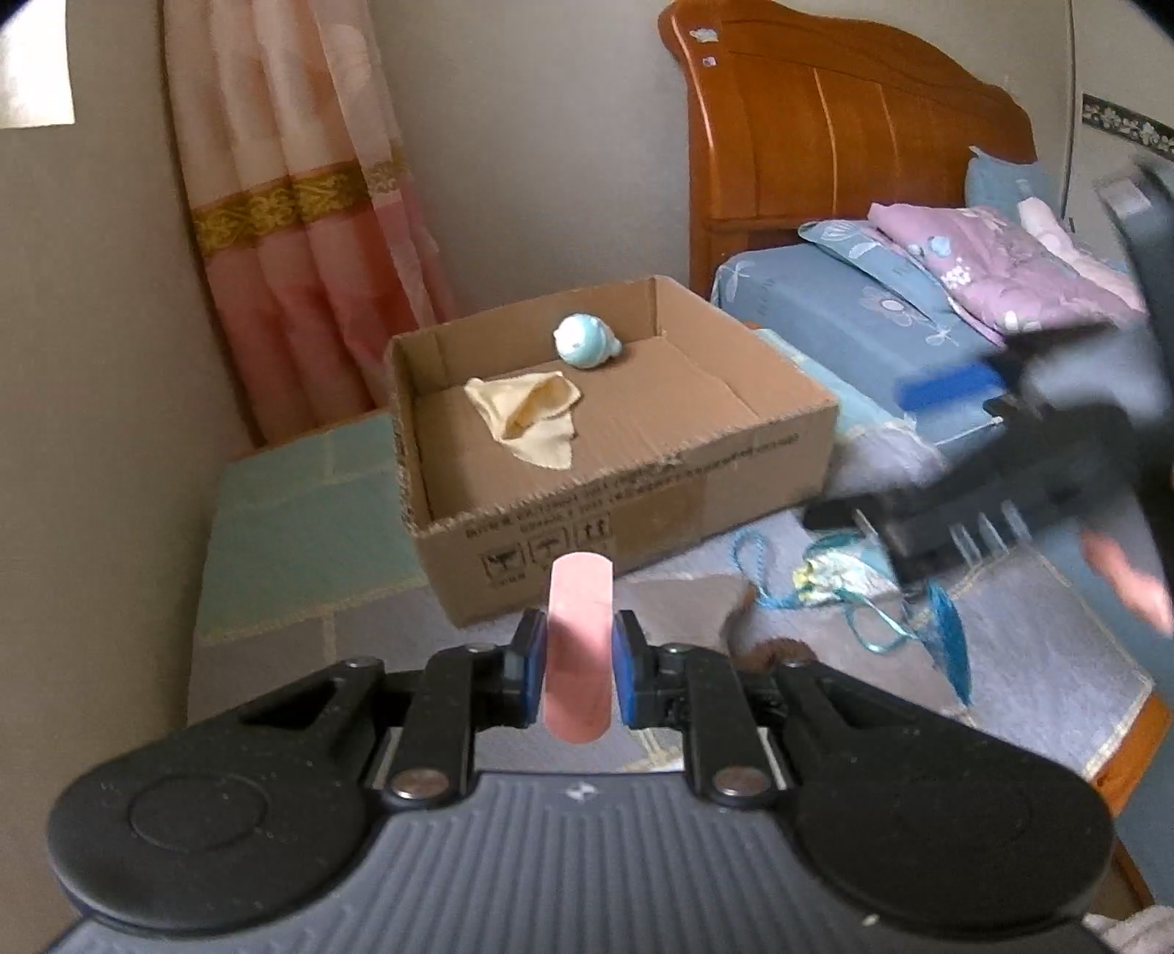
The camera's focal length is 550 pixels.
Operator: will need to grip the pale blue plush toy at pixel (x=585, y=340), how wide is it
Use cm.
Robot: That'd be about 4.9 centimeters.
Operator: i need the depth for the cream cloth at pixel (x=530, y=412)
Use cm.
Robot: It's 40.1 centimeters away.
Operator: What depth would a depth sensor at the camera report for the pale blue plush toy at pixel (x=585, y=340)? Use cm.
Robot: Estimated at 44.3 centimeters.
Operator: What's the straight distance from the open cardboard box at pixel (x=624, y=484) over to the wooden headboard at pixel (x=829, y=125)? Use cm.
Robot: It's about 127.8 centimeters.
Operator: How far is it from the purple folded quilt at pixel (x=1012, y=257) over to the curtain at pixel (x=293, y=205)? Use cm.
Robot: The distance is about 132.4 centimeters.
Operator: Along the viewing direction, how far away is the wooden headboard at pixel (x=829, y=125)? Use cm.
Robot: The camera is 99.1 centimeters from the wooden headboard at pixel (x=829, y=125).
